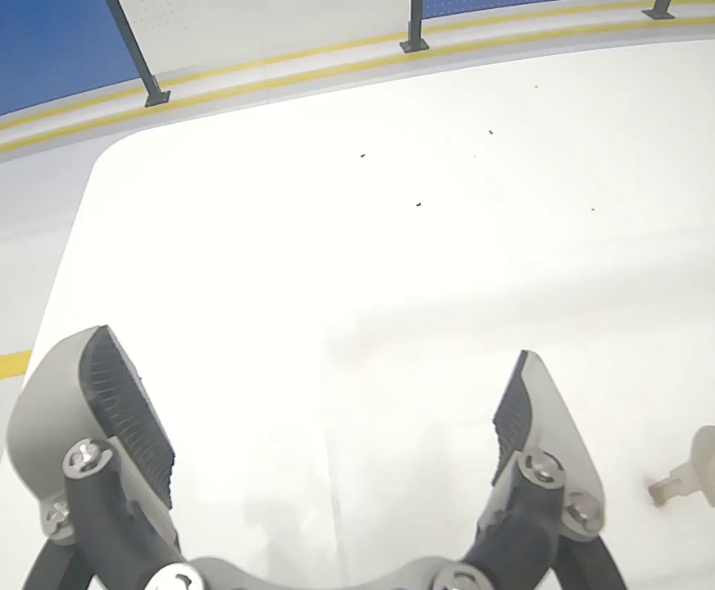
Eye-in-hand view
the small pale key at (711, 466) camera depth (cm): 13.4
camera range gap the spot at pixel (89, 236) over the spot at pixel (274, 521) (cm): 12.9
farther object (the spot at pixel (659, 67) | the spot at pixel (691, 541)): spot at pixel (659, 67)
